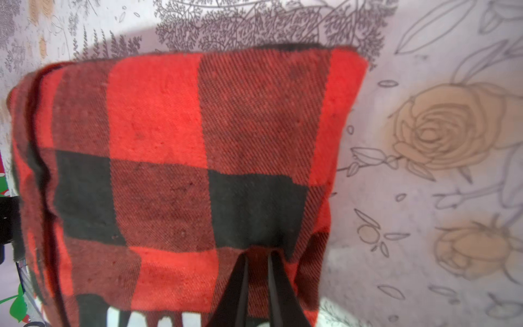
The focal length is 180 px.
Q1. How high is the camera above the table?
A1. 3.3 inches.

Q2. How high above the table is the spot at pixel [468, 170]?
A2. 0.0 inches.

